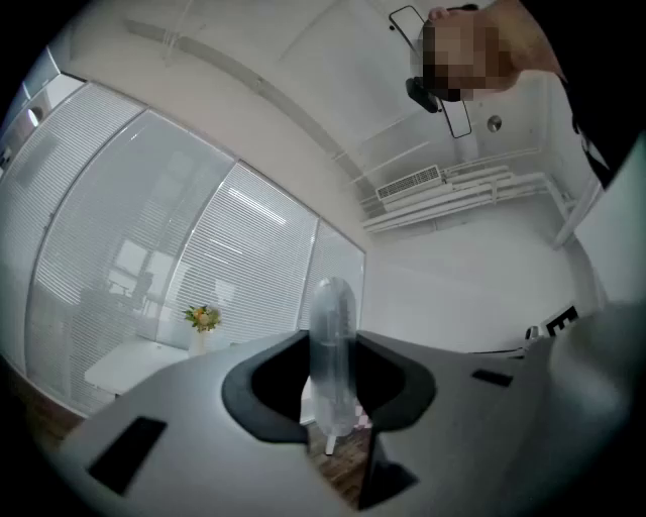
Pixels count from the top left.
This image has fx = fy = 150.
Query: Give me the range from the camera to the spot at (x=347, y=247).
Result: approx. 205.4 cm
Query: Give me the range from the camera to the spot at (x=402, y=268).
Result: approx. 214.3 cm
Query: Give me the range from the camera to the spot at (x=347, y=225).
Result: approx. 209.2 cm
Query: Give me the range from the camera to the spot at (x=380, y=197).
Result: approx. 191.1 cm
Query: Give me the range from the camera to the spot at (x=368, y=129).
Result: approx. 145.0 cm
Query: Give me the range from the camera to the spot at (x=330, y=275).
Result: approx. 173.7 cm
